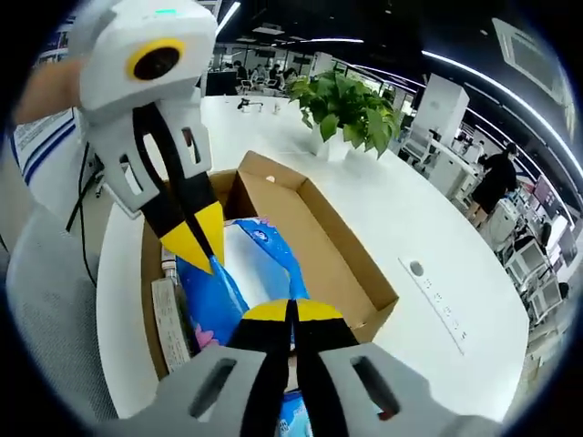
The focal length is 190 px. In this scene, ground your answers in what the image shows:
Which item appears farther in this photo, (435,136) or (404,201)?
(435,136)

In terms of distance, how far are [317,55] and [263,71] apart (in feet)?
6.189

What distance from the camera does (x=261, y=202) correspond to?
0.908ft

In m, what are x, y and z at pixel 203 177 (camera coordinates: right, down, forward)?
(-0.058, -0.025, 0.114)

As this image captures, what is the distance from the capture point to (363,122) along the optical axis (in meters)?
0.470

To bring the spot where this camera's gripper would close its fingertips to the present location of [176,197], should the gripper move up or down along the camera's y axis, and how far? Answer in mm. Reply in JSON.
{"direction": "up", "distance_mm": 67}

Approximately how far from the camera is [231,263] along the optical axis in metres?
0.149

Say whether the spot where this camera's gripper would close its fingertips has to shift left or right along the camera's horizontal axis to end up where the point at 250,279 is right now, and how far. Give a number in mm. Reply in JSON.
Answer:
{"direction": "left", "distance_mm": 44}

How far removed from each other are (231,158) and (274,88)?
5879 millimetres

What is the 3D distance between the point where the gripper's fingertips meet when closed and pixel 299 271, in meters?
0.028

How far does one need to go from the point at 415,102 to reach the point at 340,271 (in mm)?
6053

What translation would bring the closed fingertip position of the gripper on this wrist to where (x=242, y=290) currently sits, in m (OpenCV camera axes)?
(-0.049, 0.002, 0.008)

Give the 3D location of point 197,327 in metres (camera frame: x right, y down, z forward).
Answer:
(-0.073, 0.086, 0.116)

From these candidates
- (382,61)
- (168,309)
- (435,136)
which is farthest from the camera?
(382,61)

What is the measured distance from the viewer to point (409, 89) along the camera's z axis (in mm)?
4093

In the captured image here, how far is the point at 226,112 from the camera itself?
88.2 centimetres

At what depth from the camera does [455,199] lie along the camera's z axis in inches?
87.94

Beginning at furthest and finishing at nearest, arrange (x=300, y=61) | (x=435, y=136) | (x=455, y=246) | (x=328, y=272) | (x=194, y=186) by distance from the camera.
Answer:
(x=300, y=61) → (x=435, y=136) → (x=455, y=246) → (x=328, y=272) → (x=194, y=186)

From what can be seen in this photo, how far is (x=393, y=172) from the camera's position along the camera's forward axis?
700 millimetres

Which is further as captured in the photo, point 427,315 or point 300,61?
point 300,61

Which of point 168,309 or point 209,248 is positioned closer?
point 209,248

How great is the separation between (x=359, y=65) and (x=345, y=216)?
22.986 feet

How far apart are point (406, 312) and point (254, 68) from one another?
6732 millimetres

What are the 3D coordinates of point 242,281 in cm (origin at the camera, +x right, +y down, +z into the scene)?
(-3.9, 5.2, 14.1)

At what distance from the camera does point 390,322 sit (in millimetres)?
248

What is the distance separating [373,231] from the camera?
0.404m

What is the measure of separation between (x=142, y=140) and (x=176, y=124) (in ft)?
0.082
